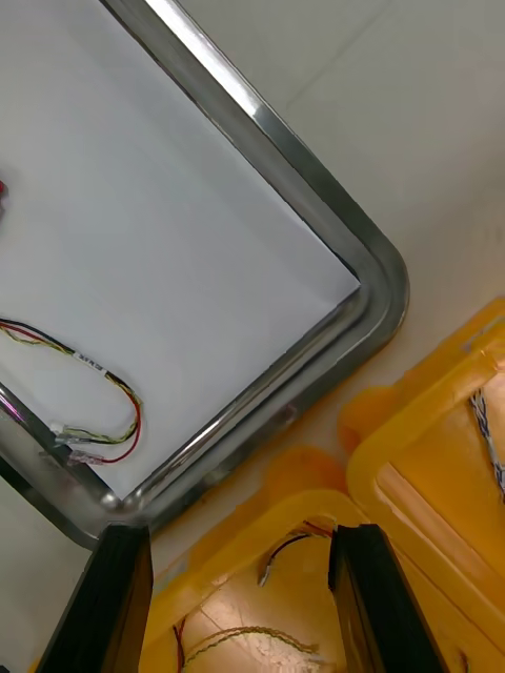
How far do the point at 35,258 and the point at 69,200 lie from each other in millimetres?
42

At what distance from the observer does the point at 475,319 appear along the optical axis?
0.25 m

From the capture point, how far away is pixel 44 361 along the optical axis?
0.871 ft

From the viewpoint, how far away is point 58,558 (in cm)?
29.6

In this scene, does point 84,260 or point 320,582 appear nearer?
point 84,260

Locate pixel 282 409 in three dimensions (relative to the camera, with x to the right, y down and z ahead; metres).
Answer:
(0.022, 0.041, 0.232)

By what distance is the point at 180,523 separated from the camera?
285 mm

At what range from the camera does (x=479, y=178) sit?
0.774 feet

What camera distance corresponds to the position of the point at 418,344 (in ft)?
0.84

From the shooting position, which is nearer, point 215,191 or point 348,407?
point 215,191

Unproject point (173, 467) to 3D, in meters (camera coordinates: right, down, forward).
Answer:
(-0.046, 0.085, 0.270)

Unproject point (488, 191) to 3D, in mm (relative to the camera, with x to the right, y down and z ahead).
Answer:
(141, -83, 237)

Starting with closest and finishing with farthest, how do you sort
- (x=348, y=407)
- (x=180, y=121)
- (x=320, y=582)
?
(x=180, y=121), (x=348, y=407), (x=320, y=582)

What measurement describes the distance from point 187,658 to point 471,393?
0.28 meters

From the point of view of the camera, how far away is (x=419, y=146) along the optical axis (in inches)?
9.24

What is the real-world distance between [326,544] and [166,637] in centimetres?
13.8

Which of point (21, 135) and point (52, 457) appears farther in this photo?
point (52, 457)

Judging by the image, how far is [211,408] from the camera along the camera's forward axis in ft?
0.87

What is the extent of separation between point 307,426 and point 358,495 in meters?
0.07

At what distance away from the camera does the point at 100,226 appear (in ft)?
0.81

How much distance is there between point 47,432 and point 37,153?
17.5 cm

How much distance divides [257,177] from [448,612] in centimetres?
25.7

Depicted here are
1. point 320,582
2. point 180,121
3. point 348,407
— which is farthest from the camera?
point 320,582
